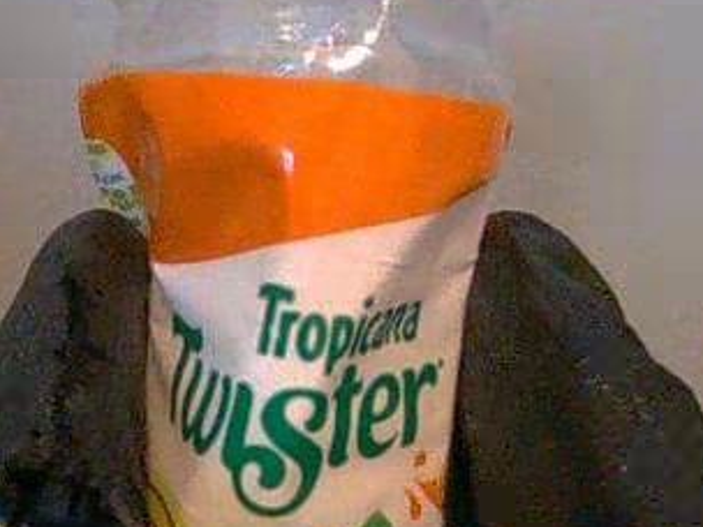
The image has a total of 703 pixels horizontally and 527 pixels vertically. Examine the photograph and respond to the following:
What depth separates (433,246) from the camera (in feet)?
0.237

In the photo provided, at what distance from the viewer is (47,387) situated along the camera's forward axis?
6.4 cm

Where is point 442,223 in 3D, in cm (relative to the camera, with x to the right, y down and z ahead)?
(0.7, -0.3, 7.2)

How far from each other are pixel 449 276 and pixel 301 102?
18 mm

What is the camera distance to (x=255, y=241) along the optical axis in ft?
0.226

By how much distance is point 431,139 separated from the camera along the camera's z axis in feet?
0.230

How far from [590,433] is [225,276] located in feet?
0.090

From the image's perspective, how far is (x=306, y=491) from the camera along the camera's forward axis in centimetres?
7.1

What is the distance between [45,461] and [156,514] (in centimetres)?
1.5

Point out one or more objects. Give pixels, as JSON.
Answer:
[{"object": "clear plastic Tropicana Twister bottle", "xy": [311, 95]}]

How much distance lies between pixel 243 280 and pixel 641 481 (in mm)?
29

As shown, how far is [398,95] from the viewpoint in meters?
0.068

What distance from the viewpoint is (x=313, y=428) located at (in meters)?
0.070

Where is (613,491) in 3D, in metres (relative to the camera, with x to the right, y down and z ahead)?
(0.017, 0.015, 0.065)

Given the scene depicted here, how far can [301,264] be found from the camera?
6.9 cm
